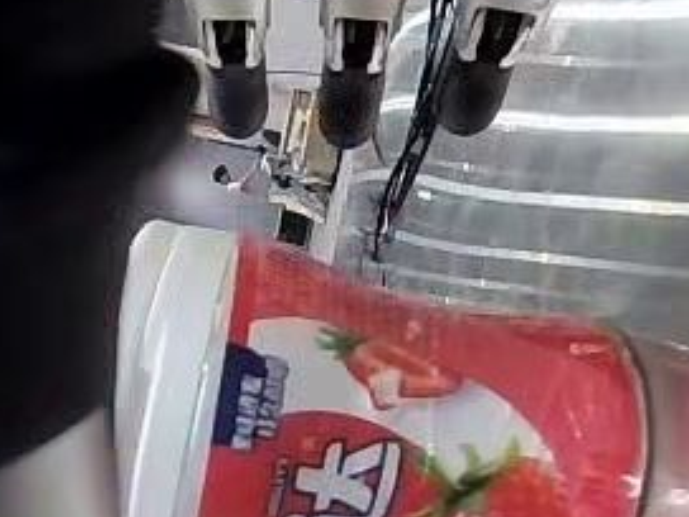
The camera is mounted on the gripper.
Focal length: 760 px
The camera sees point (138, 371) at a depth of 101 mm.
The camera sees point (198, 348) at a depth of 101 mm.
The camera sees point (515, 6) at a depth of 133 mm.
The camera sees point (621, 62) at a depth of 228 mm.
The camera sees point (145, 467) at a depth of 99 mm.
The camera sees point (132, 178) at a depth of 61 mm.
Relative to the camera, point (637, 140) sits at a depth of 214 mm.
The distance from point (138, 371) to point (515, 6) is 86 mm.
